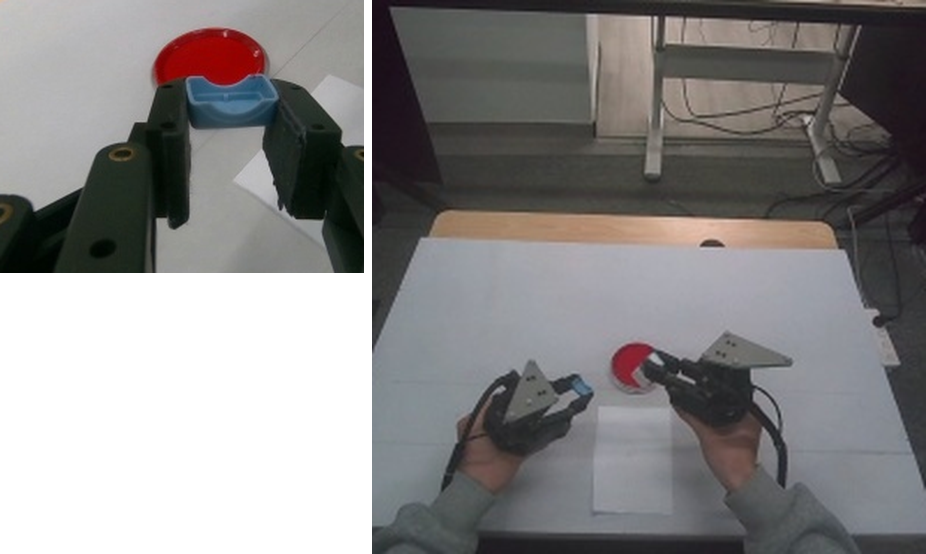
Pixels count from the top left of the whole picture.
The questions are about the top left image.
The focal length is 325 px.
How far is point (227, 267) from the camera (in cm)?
15.3
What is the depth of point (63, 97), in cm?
23.8
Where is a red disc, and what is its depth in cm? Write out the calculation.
Pixel: (210, 55)
Edge pixels: (156, 57), (266, 55)
Apparent span = √((266 − 156)² + (57 − 55)²) = 110 px
Actual span ≈ 7.5 cm
Depth = focal length × actual span ÷ apparent span = 325 × 7.5 ÷ 110 = 22.2 cm
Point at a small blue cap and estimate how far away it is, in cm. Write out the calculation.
Pixel: (230, 102)
Edge pixels: (189, 103), (278, 100)
Apparent span = √((278 − 189)² + (103 − 100)²) = 89 px
Actual span ≈ 2.3 cm
Depth = focal length × actual span ÷ apparent span = 325 × 2.3 ÷ 89 = 8.4 cm
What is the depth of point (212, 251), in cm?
15.9
